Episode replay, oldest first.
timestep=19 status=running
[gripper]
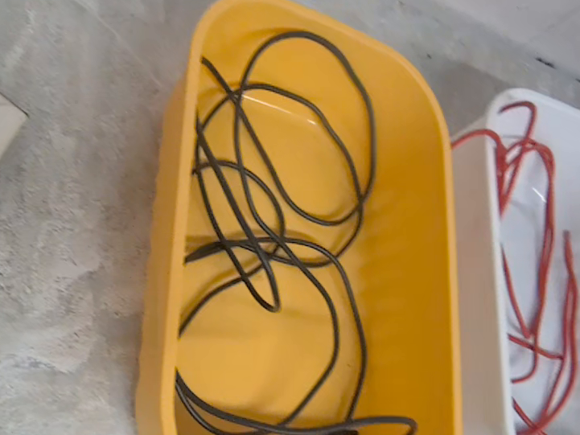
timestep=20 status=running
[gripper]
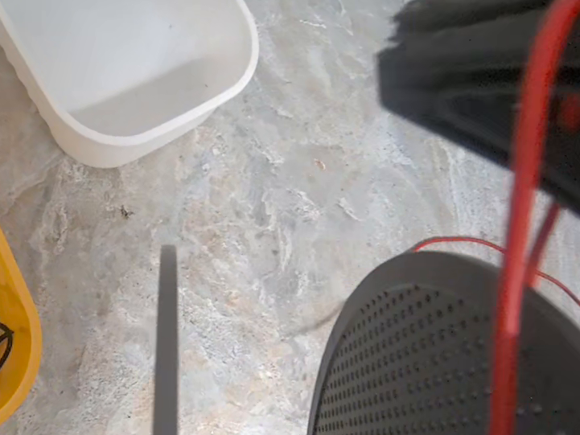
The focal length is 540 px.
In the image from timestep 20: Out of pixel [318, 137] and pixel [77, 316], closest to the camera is pixel [77, 316].
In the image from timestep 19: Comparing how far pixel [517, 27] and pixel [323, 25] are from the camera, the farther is pixel [517, 27].
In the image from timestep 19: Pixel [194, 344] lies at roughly 28.0 cm from the camera.
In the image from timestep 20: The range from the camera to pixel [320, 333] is 43.6 cm.
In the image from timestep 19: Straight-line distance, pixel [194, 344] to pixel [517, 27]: 43.2 cm.
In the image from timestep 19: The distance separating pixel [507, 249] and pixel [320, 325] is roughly 19.7 cm.
